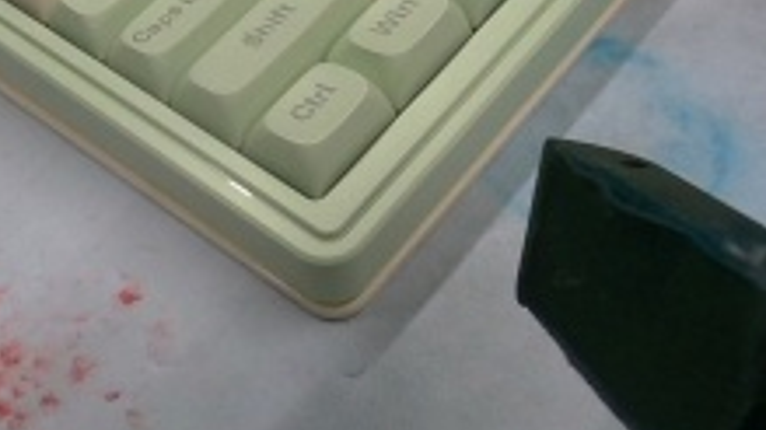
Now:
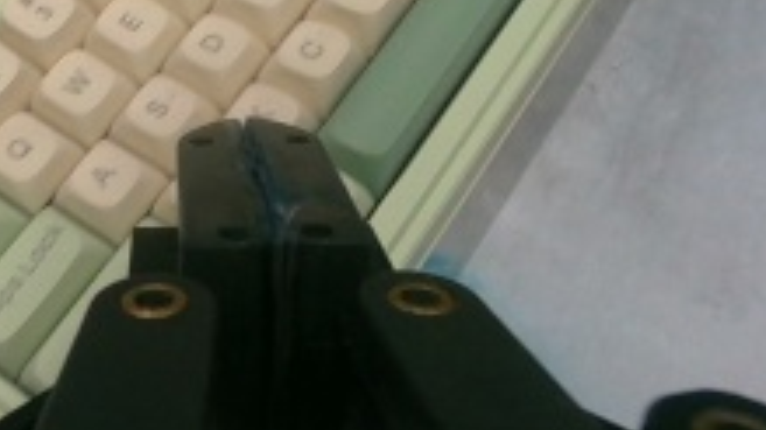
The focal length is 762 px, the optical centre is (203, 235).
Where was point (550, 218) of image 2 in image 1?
[738, 0]
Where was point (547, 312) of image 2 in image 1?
[735, 82]
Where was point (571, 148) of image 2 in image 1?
out of view
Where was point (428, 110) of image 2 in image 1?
out of view
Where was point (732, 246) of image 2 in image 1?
out of view
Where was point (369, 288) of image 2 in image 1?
on the gripper
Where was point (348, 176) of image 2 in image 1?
out of view
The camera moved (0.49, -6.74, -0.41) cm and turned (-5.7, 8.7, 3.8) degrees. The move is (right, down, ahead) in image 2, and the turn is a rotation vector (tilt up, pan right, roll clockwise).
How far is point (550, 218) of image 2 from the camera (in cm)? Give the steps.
In image 1: (738, 0)
Lens distortion: small
Corrected for the turn = (738, 0) rotated by (5.7, -8.7, -3.8) degrees = (579, -91)
Shift in y = -91 - 218 = -309 px
Pixels from centre = -91 - 235 = -326 px
Depth = (focal length * move down - pixels from centre * move ahead) / shift = (762 * (-6.74) - (-326) * (-0.41)) / (-309) = (-5135.88 - 133.66) / (-309) = -5269.54 / (-309) = 17.1 cm
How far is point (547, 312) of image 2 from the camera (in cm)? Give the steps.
In image 1: (735, 82)
Lens distortion: small
Corrected for the turn = (735, 82) rotated by (5.7, -8.7, -3.8) degrees = (577, -11)
Shift in y = -11 - 312 = -323 px
Pixels from centre = -11 - 235 = -246 px
Depth = (focal length * move down - pixels from centre * move ahead) / shift = (762 * (-6.74) - (-246) * (-0.41)) / (-323) = (-5135.88 - 100.86) / (-323) = -5236.74 / (-323) = 16.2 cm
